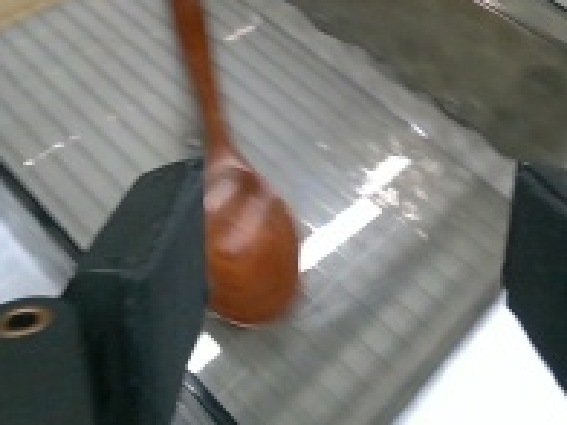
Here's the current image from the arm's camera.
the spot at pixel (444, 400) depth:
21.1 cm
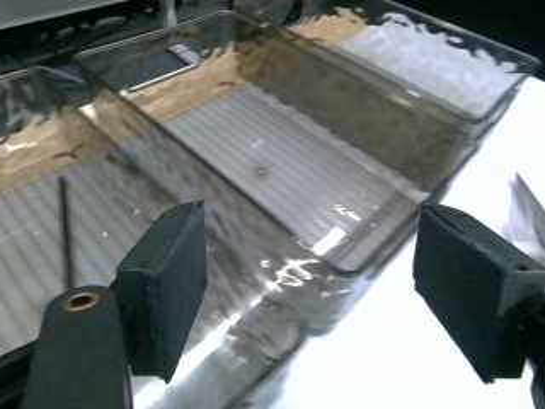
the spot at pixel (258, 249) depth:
21.6 cm
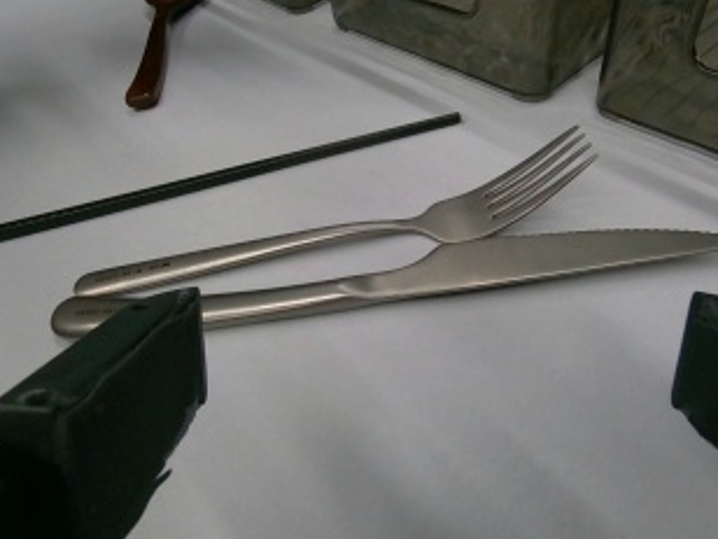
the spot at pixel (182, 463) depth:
14.6 cm
